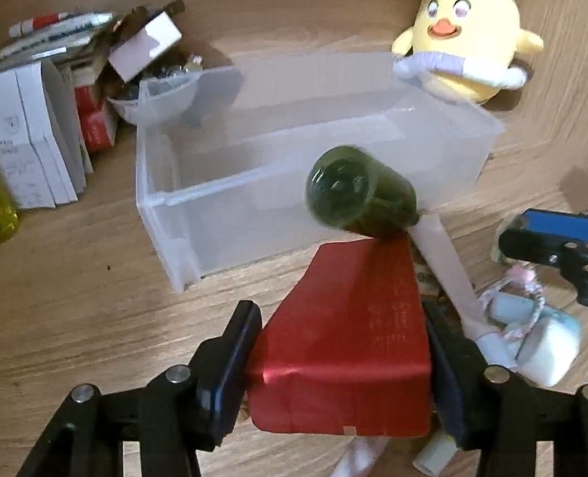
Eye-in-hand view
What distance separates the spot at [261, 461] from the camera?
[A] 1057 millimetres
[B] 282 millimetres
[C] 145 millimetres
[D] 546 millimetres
[C] 145 millimetres

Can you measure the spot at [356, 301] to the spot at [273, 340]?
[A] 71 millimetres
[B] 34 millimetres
[B] 34 millimetres

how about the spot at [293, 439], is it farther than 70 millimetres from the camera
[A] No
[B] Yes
[B] Yes

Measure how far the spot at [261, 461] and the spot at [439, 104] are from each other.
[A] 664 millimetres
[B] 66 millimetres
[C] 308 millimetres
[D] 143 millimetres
[C] 308 millimetres

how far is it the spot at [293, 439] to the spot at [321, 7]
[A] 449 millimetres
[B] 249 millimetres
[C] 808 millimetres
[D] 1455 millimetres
[A] 449 millimetres

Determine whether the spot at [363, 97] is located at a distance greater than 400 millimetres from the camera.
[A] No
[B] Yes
[A] No

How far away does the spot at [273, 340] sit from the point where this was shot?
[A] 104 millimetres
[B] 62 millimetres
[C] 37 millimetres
[A] 104 millimetres

